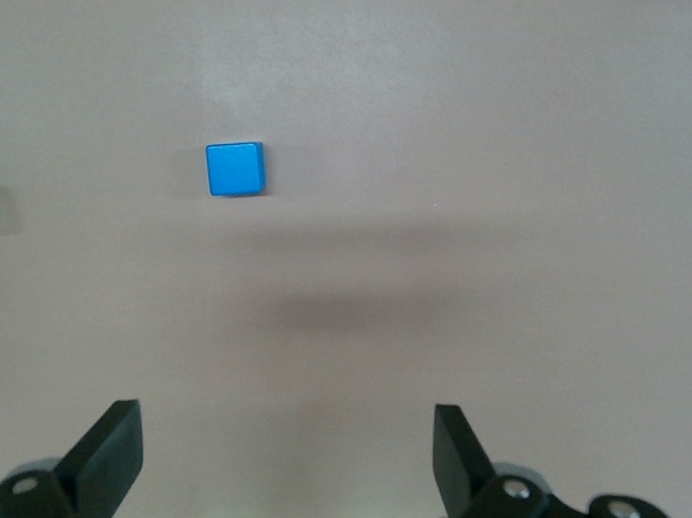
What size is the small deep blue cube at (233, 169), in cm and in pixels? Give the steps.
Actual size ≈ 5.4 cm
Opposite edges: (208, 171), (263, 167)
Apparent size = √((263 - 208)² + (171 - 167)²) = 55 px
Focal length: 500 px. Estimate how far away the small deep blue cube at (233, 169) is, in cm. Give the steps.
Depth = focal length × actual size / apparent size = 500 × 5.4 / 55 = 49.1 cm
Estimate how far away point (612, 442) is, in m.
0.593
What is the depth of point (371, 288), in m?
0.559
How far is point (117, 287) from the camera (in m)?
0.561
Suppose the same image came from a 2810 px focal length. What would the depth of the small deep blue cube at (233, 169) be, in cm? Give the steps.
Depth = focal length × actual size / apparent size = 2810 × 5.4 / 55 = 275.9 cm
